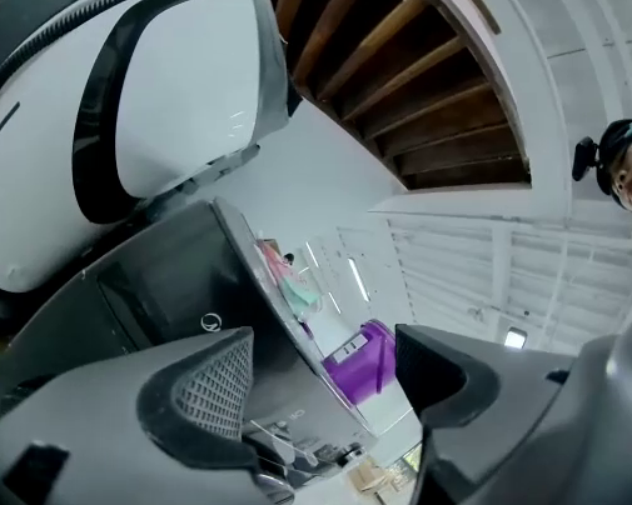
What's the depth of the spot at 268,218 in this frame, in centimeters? The depth is 143.6 cm.
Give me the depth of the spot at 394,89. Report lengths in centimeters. 92.6 cm from the camera.
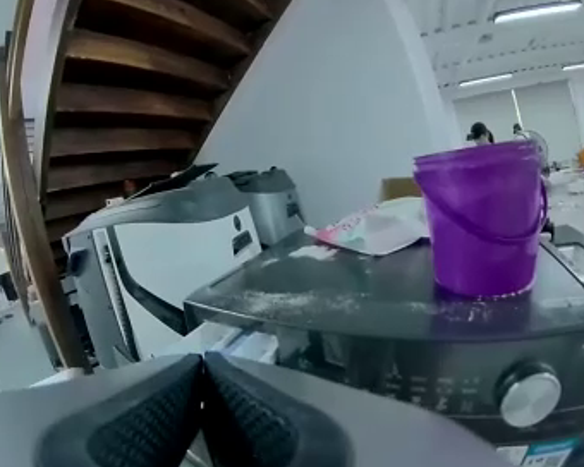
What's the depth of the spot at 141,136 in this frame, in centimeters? The depth is 143.5 cm.
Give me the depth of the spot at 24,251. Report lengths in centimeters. 94.2 cm from the camera.
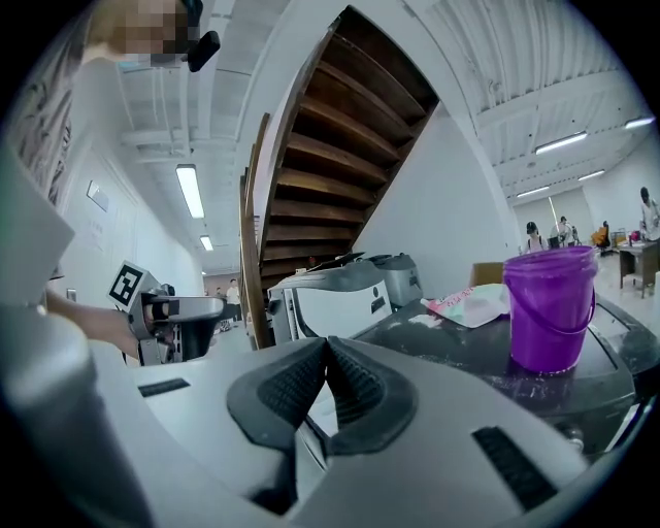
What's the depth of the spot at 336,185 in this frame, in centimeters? The depth is 136.9 cm.
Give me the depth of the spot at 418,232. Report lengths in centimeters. 137.2 cm from the camera.
